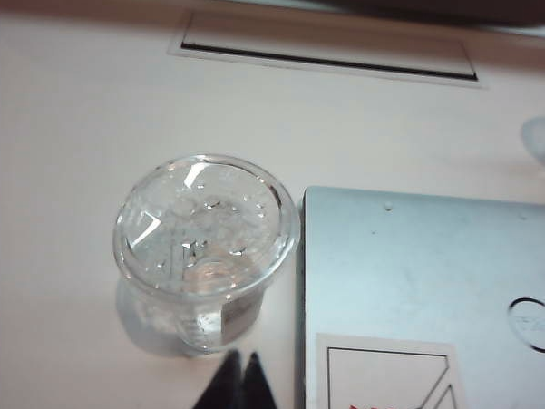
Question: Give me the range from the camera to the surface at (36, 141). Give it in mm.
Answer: About 385mm

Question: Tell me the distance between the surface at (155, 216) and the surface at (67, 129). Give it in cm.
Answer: About 25.0cm

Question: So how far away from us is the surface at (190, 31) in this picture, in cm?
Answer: About 53.3cm

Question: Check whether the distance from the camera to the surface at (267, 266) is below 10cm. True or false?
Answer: False

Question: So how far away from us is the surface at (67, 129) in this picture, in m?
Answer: About 0.399m

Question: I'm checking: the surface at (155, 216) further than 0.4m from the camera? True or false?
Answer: False

